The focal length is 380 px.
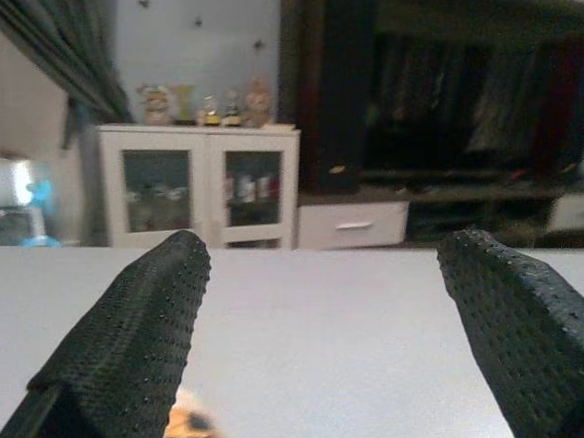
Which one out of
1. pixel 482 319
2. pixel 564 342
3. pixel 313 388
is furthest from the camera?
pixel 313 388

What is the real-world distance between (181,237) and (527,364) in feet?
0.26

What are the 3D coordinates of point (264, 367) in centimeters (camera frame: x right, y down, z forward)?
(-2.7, 14.6, 36.7)

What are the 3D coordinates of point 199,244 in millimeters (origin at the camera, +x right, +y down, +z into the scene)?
(-25, 7, 100)

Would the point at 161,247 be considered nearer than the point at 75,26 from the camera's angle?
Yes

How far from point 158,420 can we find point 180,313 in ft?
0.07

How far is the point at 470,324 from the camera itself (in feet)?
0.29

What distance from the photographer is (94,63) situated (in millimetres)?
1224

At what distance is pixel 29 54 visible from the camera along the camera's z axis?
115.9 cm

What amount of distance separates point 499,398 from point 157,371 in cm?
6.8

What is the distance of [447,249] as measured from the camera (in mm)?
100

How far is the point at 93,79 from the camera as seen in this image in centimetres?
124.8

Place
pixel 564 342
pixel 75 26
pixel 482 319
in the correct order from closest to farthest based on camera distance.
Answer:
pixel 564 342 → pixel 482 319 → pixel 75 26

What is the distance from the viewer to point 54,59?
3.896 ft

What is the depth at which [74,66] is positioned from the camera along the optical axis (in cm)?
121.3

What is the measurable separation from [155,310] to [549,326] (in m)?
0.07

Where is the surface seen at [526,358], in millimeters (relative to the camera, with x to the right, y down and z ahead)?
(43, 26, 68)

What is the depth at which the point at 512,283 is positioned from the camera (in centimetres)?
7.3

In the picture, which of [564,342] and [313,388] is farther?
[313,388]

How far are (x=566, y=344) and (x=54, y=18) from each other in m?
1.48

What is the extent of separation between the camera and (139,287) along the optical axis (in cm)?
7.0

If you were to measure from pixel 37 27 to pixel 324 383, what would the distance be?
4.447 feet

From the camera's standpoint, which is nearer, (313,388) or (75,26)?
(313,388)
